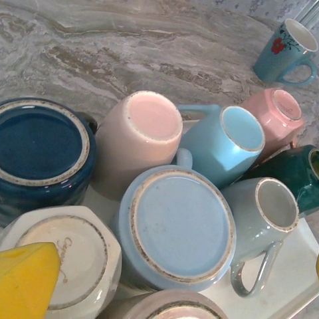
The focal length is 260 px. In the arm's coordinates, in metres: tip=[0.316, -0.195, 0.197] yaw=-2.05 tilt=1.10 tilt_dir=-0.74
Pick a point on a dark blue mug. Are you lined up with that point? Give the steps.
Dark blue mug: at (28, 149)
Spot straight below the gripper: (97, 301)
Gap right in the picture ≈ -0.078 m
Gap up in the picture ≈ 0.082 m
Picture right, in the arm's axes = (cos(yaw), sin(yaw)) = (cos(-2.05), sin(-2.05)) = (-0.461, -0.887)
Picture up, in the arm's axes = (-sin(yaw), cos(yaw)) = (0.887, -0.461)
Move = gap right · picture right + gap up · picture up = -0.078 · (-0.461, -0.887) + 0.082 · (0.887, -0.461) = (0.109, 0.031) m
Target = tip + move = (0.316, -0.195) + (0.109, 0.031) = (0.425, -0.164) m
Length of the move = √(0.109² + 0.031²) = 0.113 m
Lined up (within 0.02 m)? 0.113 ≥ 0.02, so no
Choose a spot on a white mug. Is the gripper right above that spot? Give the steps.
White mug: at (68, 256)
Spot straight below the gripper: (97, 301)
Gap right in the picture ≈ -0.037 m
Gap up in the picture ≈ 0.011 m
Picture right, in the arm's axes = (cos(yaw), sin(yaw)) = (cos(-2.05), sin(-2.05)) = (-0.461, -0.887)
Picture up, in the arm's axes = (-sin(yaw), cos(yaw)) = (0.887, -0.461)
Move = gap right · picture right + gap up · picture up = -0.037 · (-0.461, -0.887) + 0.011 · (0.887, -0.461) = (0.027, 0.028) m
Target = tip + move = (0.316, -0.195) + (0.027, 0.028) = (0.343, -0.167) m
Length of the move = √(0.027² + 0.028²) = 0.039 m
Lined up (within 0.02 m)? 0.039 ≥ 0.02, so no
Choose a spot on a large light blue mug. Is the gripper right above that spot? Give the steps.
Large light blue mug: at (178, 229)
Spot straight below the gripper: (97, 301)
Gap right in the picture ≈ 0.038 m
Gap up in the picture ≈ 0.044 m
Picture right, in the arm's axes = (cos(yaw), sin(yaw)) = (cos(-2.05), sin(-2.05)) = (-0.461, -0.887)
Picture up, in the arm's axes = (-sin(yaw), cos(yaw)) = (0.887, -0.461)
Move = gap right · picture right + gap up · picture up = 0.038 · (-0.461, -0.887) + 0.044 · (0.887, -0.461) = (0.022, -0.054) m
Target = tip + move = (0.316, -0.195) + (0.022, -0.054) = (0.338, -0.249) m
Length of the move = √(0.022² + (-0.054)²) = 0.058 m
Lined up (within 0.02 m)? 0.058 ≥ 0.02, so no
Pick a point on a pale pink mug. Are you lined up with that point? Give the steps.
Pale pink mug: at (145, 130)
Spot straight below the gripper: (97, 301)
Gap right in the picture ≈ -0.003 m
Gap up in the picture ≈ 0.111 m
Picture right, in the arm's axes = (cos(yaw), sin(yaw)) = (cos(-2.05), sin(-2.05)) = (-0.461, -0.887)
Picture up, in the arm's axes = (-sin(yaw), cos(yaw)) = (0.887, -0.461)
Move = gap right · picture right + gap up · picture up = -0.003 · (-0.461, -0.887) + 0.111 · (0.887, -0.461) = (0.100, -0.049) m
Target = tip + move = (0.316, -0.195) + (0.100, -0.049) = (0.416, -0.244) m
Length of the move = √(0.100² + (-0.049)²) = 0.111 m
Lined up (within 0.02 m)? 0.111 ≥ 0.02, so no
